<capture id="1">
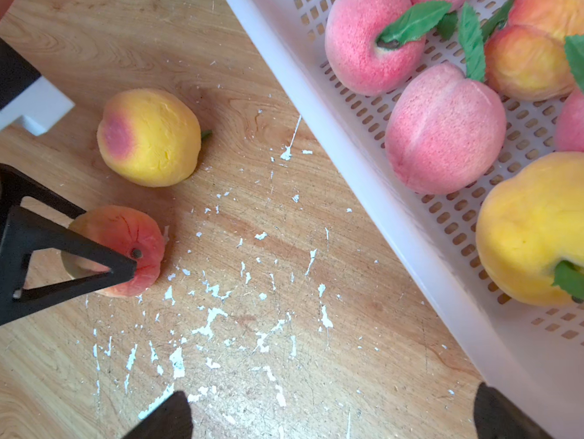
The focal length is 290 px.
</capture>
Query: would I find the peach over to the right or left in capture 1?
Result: Right
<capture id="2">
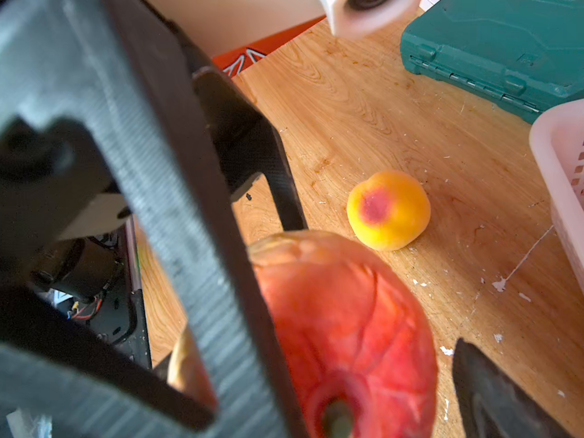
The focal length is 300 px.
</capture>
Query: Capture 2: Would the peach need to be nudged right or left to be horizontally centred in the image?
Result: Left
